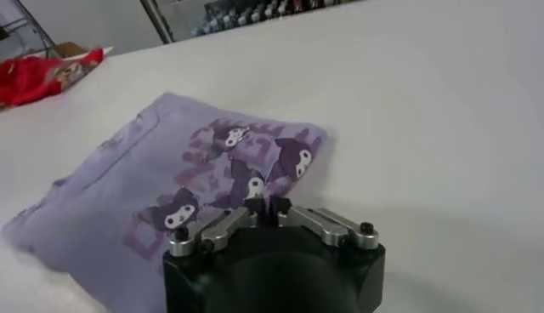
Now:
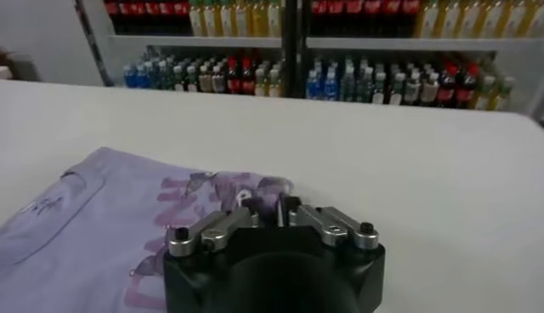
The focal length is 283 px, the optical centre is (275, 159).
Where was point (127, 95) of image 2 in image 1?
[230, 36]
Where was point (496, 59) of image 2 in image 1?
out of view
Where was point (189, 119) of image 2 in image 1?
[306, 37]
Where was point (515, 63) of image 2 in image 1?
out of view
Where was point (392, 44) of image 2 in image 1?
out of view
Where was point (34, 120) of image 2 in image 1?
[160, 76]
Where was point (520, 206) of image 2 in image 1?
out of view
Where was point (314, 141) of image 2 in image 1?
[464, 21]
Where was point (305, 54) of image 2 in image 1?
out of view
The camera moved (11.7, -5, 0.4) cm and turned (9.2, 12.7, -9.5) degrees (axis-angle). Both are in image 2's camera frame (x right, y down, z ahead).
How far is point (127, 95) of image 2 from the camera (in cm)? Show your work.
Match in image 1: (230, 36)
Lens distortion: small
Without the rotation = (230, 36) rotated by (-9.2, -12.7, 9.5) degrees = (185, 71)
Disparity in x = 185 − 127 = 58 px
Pixels from centre = 185 − 275 = -90 px
Depth = (focal length × move right − pixels from centre × move ahead) ÷ disparity = (283 × 11.7 − (-90) × 0.4) ÷ 58 = (3311.1 − (-36)) ÷ 58 = 3347.1 ÷ 58 = 57.7 cm
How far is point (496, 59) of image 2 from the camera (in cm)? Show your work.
Match in image 1: out of view, so can't triangulate
Estimated depth ≈ 124.7 cm
